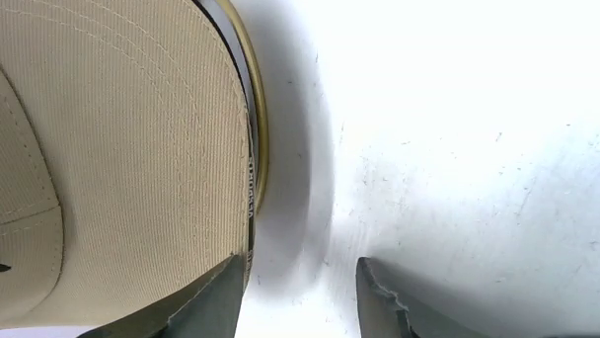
Q: lateral offset of the tan cap from the end effector's fingertips.
Best guess: 7.4 centimeters left.
If the end effector travels 4 centimeters straight along where it's pointed, does it stop short of the tan cap?
yep
